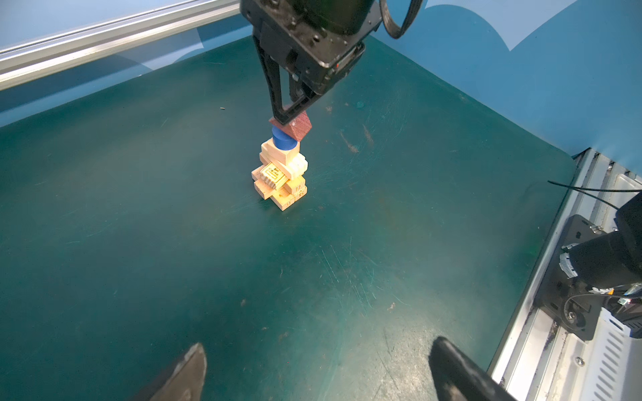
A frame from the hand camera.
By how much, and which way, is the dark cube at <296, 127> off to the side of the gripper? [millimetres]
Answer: left: 18
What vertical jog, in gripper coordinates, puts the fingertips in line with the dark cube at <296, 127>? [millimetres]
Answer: up: 64
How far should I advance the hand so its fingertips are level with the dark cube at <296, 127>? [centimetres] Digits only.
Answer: 19.4
